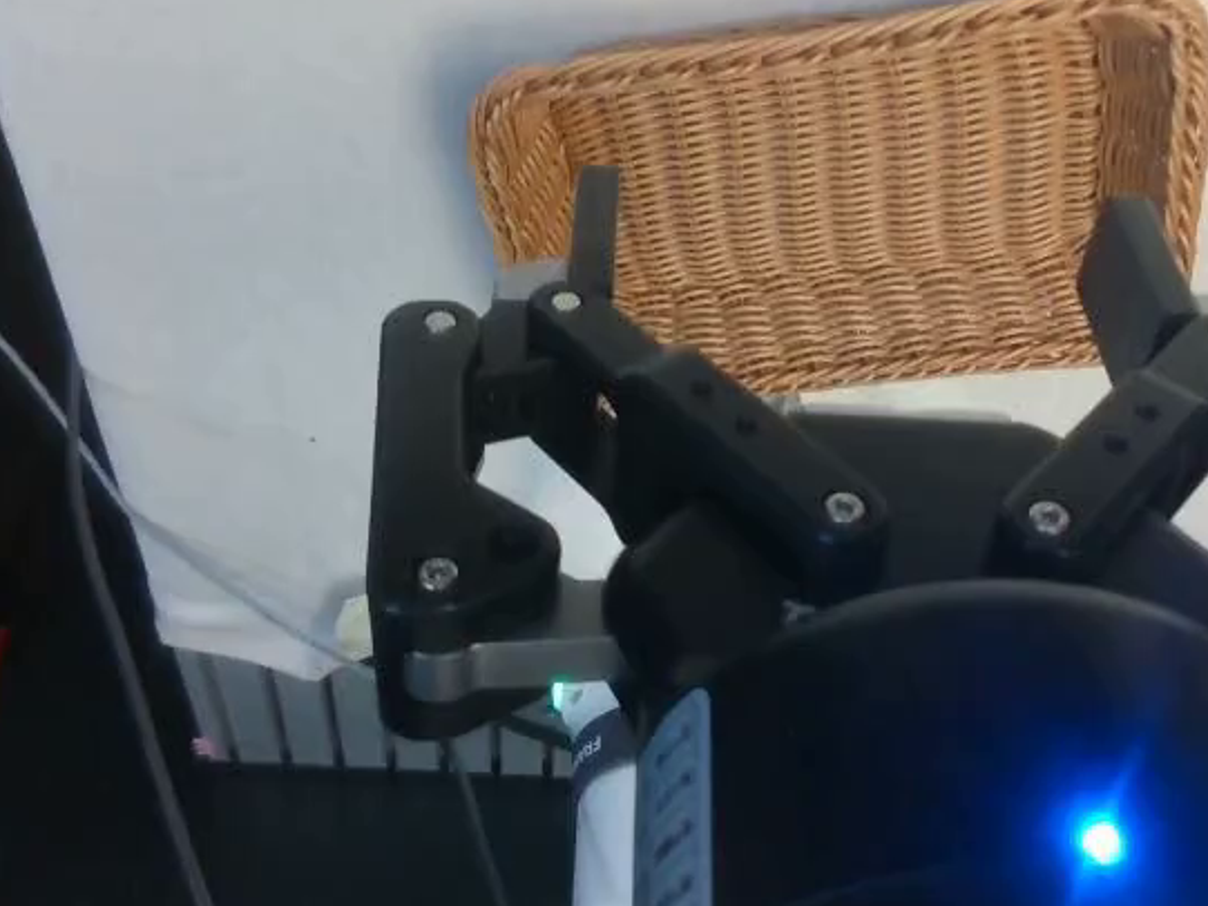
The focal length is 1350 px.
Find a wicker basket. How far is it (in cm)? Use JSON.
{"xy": [860, 199], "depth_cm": 63.8}
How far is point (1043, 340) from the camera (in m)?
0.645
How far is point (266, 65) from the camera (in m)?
0.608
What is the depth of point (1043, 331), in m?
0.648
